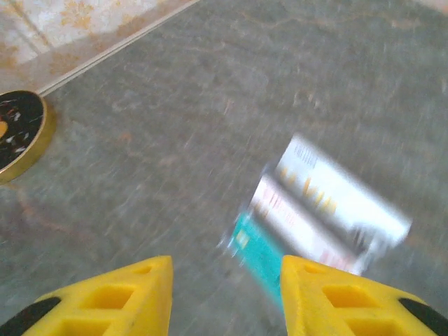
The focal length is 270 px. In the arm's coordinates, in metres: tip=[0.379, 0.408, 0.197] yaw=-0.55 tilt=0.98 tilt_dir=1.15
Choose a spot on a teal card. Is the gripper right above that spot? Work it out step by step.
Teal card: at (259, 255)
Going straight down, the gripper lands at: (264, 299)
Error right in the picture ~ 0.002 m
Error up in the picture ~ 0.027 m
Picture right, in the arm's axes = (cos(yaw), sin(yaw)) = (cos(-0.55), sin(-0.55)) = (0.853, -0.523)
Picture up, in the arm's axes = (-sin(yaw), cos(yaw)) = (0.523, 0.853)
Move = error right * picture right + error up * picture up = 0.002 * (0.853, -0.523) + 0.027 * (0.523, 0.853) = (0.016, 0.022) m
Goal = tip + move = (0.379, 0.408) + (0.016, 0.022) = (0.395, 0.430) m
Distance to move = sqrt(0.016**2 + 0.022**2) = 0.027 m
Lined up (within 0.02 m)? 0.027 >= 0.02, so no
